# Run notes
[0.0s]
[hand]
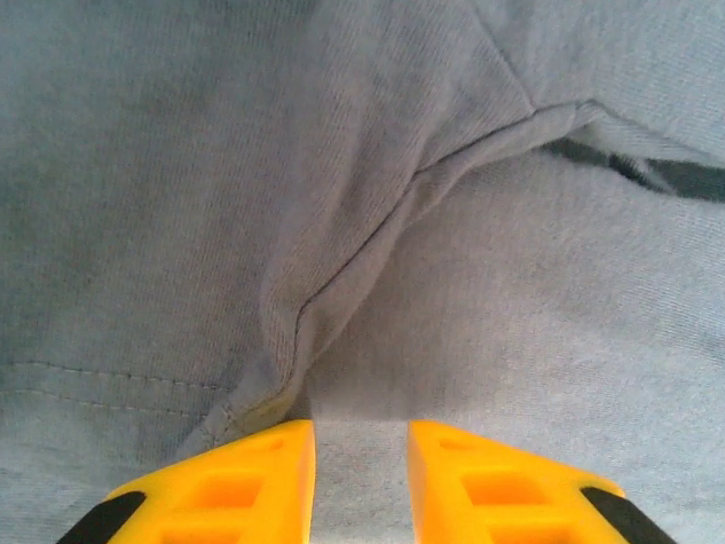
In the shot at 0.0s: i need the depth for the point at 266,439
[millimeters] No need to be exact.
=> About 80 millimetres from the camera.
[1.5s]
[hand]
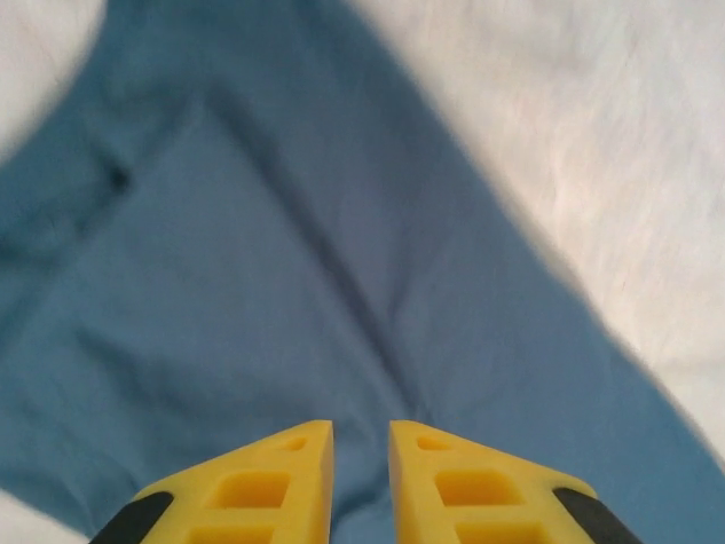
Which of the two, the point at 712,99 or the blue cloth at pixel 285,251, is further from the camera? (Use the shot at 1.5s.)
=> Probably the point at 712,99.
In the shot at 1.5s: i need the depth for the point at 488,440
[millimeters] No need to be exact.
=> Estimated at 228 millimetres.
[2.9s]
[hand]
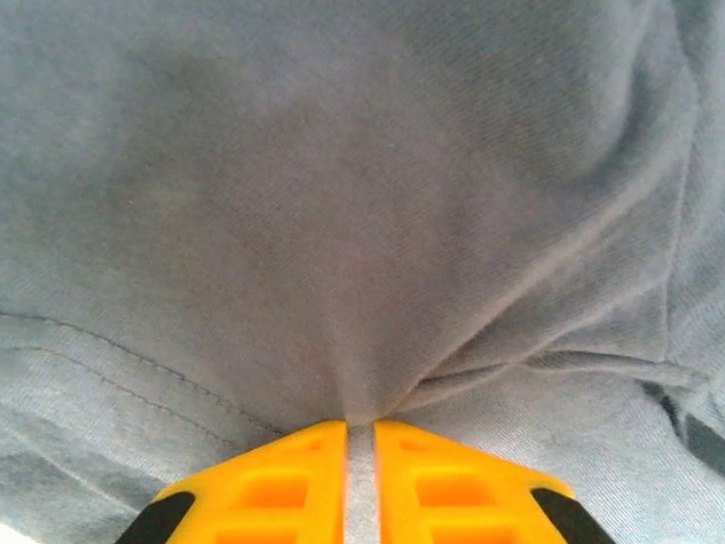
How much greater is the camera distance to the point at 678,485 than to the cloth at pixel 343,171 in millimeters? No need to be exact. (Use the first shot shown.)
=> The gap is 42 millimetres.
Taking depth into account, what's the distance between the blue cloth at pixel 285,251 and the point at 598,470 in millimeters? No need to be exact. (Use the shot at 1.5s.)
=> Somewhere around 212 millimetres.
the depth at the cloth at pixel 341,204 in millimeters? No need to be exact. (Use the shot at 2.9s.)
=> Estimated at 75 millimetres.
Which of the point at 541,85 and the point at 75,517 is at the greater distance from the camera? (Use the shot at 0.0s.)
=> Farther: the point at 75,517
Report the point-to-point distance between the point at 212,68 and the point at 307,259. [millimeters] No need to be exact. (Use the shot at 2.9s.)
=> Straight line: 33 millimetres.
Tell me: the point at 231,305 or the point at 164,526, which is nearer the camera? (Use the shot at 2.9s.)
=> Pretty sure it's the point at 164,526.
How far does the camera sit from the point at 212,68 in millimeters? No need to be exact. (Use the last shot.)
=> Its depth is about 67 millimetres.
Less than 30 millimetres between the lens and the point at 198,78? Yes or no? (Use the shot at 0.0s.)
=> No
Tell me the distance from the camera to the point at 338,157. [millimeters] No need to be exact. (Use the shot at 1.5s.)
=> Somewhere near 183 millimetres.
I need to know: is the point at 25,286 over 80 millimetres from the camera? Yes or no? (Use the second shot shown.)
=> Yes
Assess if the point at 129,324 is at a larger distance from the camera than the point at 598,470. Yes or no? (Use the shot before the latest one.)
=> No
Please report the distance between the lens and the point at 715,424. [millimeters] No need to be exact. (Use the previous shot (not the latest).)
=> I'd say 266 millimetres.
